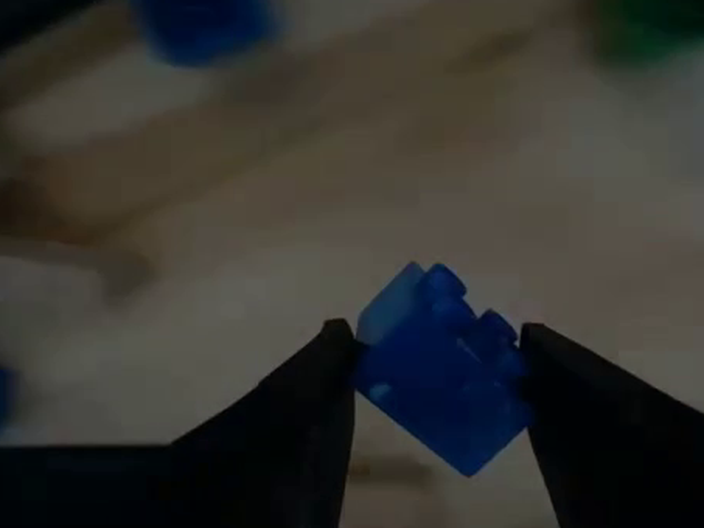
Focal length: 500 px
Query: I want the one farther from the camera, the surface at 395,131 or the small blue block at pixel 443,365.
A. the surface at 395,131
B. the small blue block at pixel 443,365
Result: A. the surface at 395,131
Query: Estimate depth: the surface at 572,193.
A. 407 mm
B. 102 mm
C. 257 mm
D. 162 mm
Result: D. 162 mm
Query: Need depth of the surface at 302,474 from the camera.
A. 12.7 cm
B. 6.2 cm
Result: B. 6.2 cm
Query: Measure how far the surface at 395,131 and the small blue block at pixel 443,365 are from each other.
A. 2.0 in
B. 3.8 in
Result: B. 3.8 in
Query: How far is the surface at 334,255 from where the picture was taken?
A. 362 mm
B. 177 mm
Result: B. 177 mm
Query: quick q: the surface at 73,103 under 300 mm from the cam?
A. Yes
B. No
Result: A. Yes
